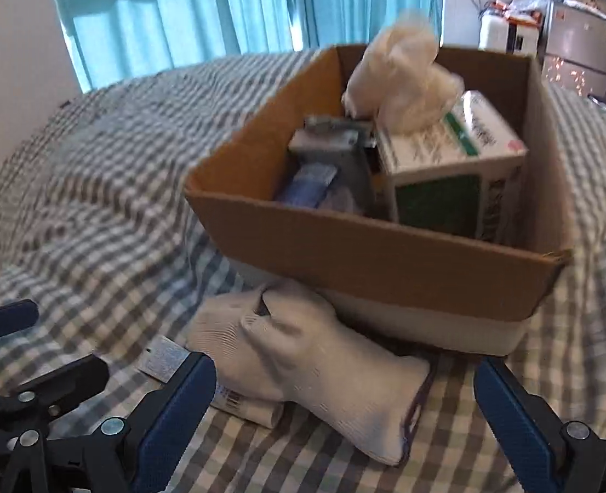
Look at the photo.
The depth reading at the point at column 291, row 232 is 14.8 centimetres.
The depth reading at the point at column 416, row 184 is 16.6 centimetres.
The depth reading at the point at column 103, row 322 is 22.3 centimetres.
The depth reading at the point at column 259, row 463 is 16.7 centimetres.
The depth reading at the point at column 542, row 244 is 12.0 centimetres.
